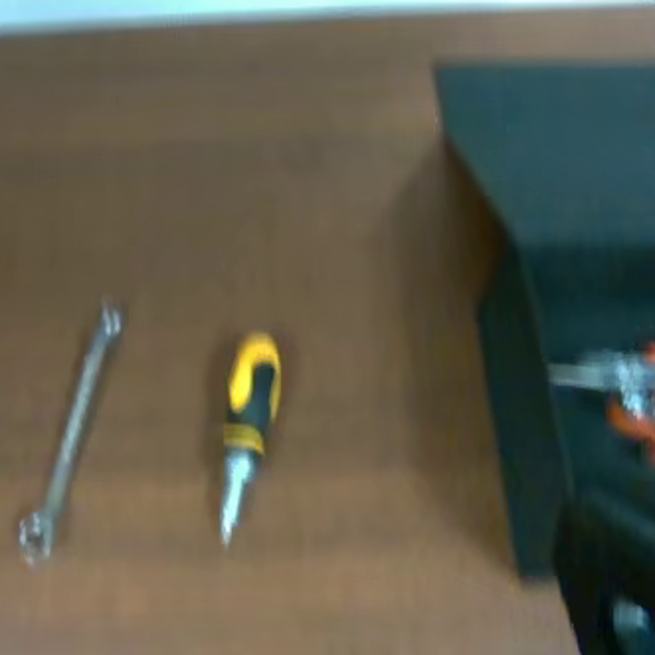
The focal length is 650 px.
To list the shiny chrome wrench at pixel (38, 529) ahead of the yellow-handled screwdriver at pixel (258, 367) when naming things across the image from one edge to the other, which edge, right or left, do you begin at?
Answer:
left
After a left-right flip of the picture, where would the yellow-handled screwdriver at pixel (258, 367) sit relative to the shiny chrome wrench at pixel (38, 529): right or left?
Answer:
left
If paint floods the photo upward from the bottom, does the shiny chrome wrench at pixel (38, 529) stay clear of it longer than the yellow-handled screwdriver at pixel (258, 367)?
Answer:
no
